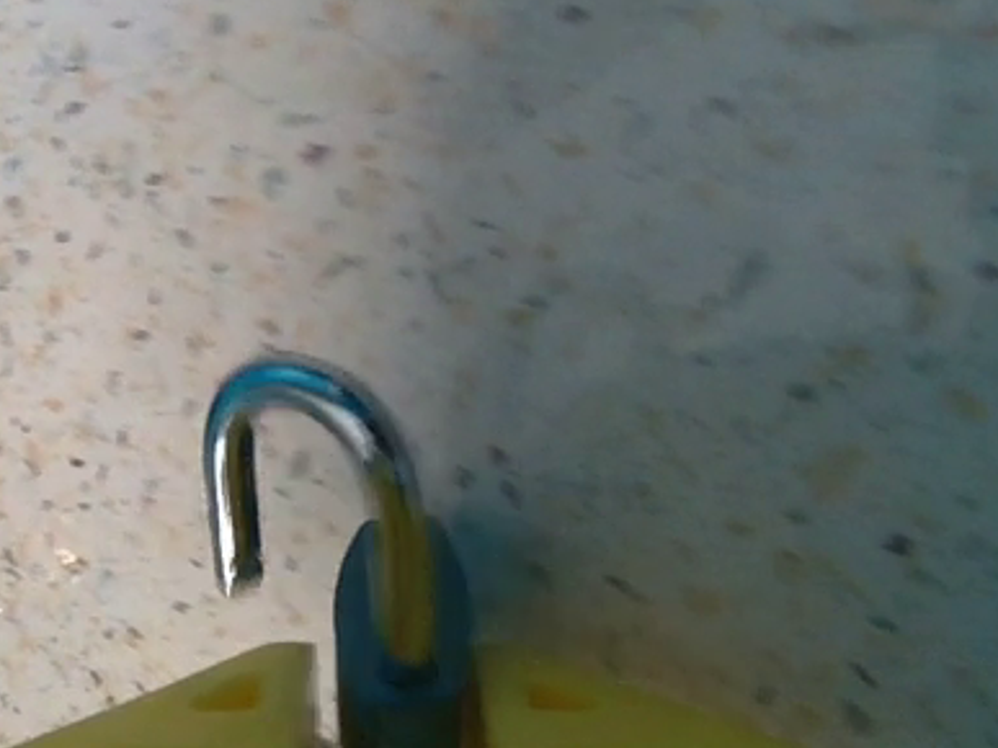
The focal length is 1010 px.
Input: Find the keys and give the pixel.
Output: Not in the image.
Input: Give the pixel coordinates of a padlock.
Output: <395, 581>
